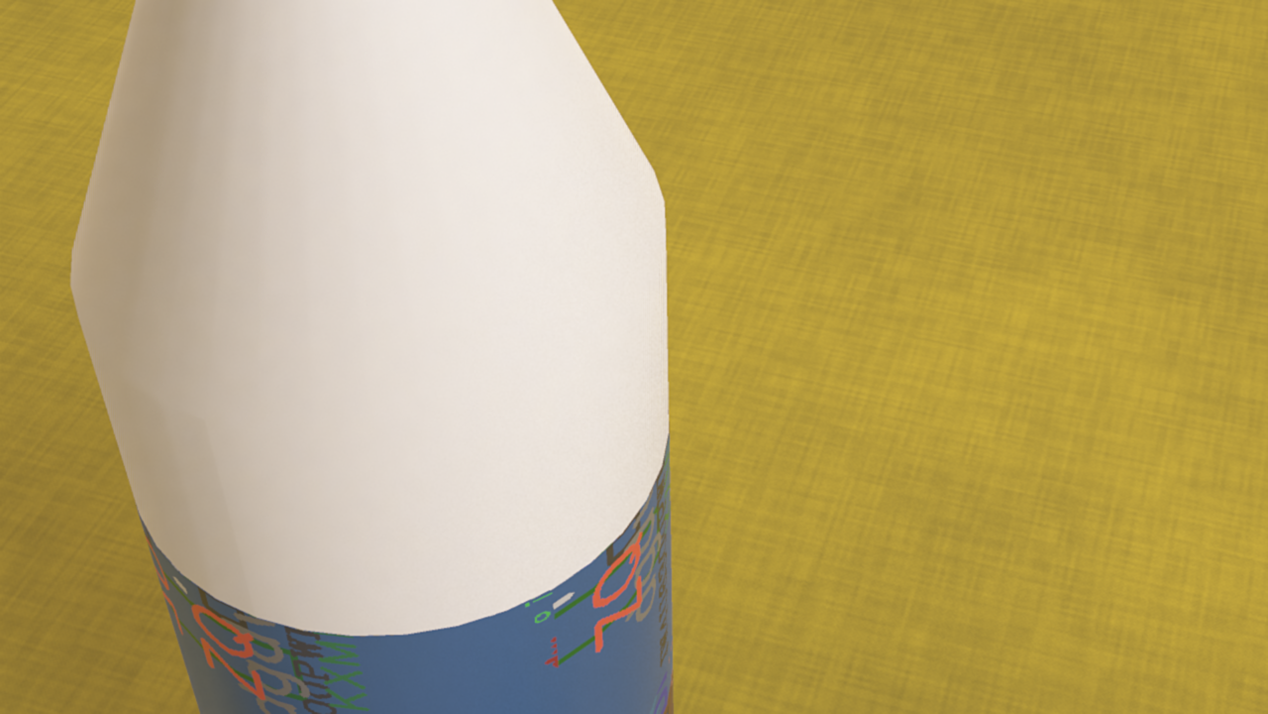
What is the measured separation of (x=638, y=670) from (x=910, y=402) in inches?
8.63

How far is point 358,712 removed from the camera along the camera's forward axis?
9.69 inches

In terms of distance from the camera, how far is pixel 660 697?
11.27 inches

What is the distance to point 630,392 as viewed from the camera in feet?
0.762

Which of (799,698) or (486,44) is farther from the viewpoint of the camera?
(799,698)

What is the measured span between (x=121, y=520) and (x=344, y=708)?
224 mm

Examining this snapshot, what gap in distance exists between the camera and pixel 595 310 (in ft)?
0.719

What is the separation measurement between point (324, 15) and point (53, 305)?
1.123 feet

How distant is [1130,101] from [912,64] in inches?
2.68

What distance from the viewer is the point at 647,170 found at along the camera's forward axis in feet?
0.780

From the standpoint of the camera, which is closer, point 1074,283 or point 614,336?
point 614,336

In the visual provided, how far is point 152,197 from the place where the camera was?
0.208 metres

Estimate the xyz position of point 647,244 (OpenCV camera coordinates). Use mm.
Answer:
(2, -14, 229)

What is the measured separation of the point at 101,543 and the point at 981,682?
0.211 meters

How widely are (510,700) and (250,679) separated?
0.035 metres

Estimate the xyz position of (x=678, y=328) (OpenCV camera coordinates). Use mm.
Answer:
(12, -8, 498)

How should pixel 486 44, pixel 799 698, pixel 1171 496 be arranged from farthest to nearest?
pixel 1171 496
pixel 799 698
pixel 486 44

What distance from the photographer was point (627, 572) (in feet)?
0.829

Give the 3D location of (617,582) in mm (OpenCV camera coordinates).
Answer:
(-2, 31, 251)

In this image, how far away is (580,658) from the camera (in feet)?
0.831

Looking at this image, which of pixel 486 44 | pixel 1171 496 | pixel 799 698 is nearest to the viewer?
pixel 486 44

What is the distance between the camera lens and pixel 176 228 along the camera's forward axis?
207mm
